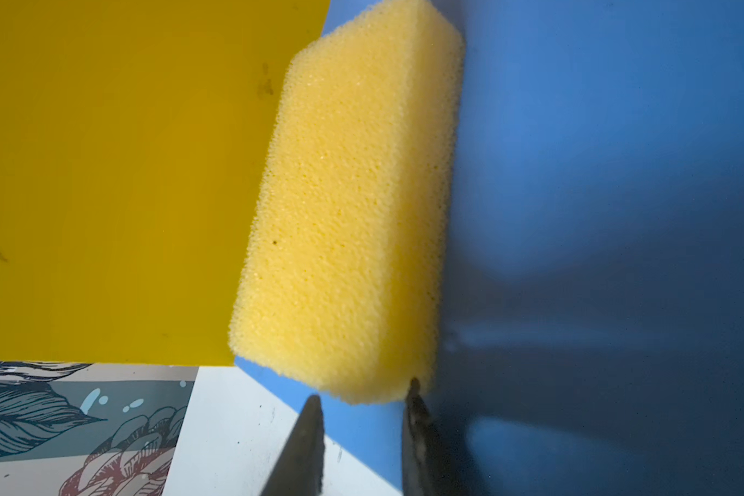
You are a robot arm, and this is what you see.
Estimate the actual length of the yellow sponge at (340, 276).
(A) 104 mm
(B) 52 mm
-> A
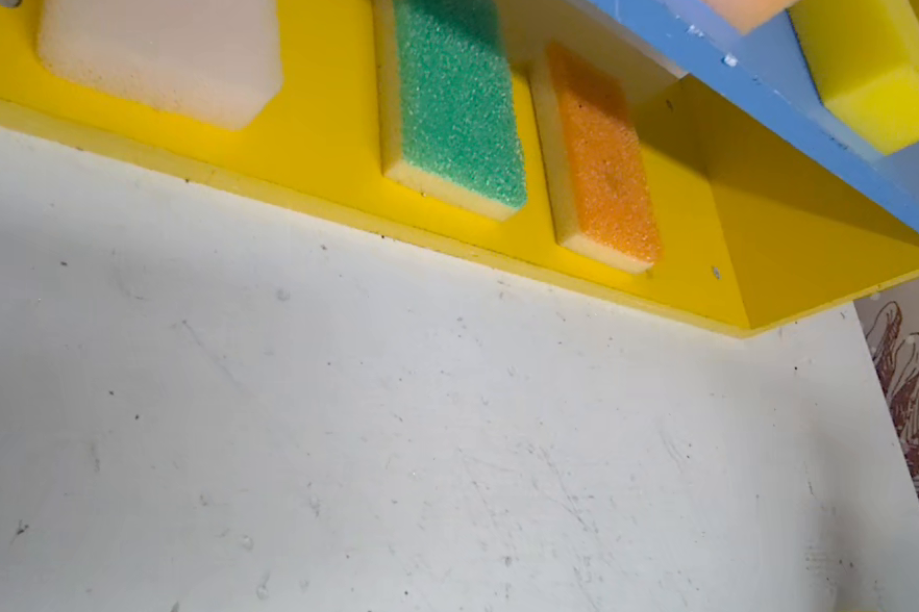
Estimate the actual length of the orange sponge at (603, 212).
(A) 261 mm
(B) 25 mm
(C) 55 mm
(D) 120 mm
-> D
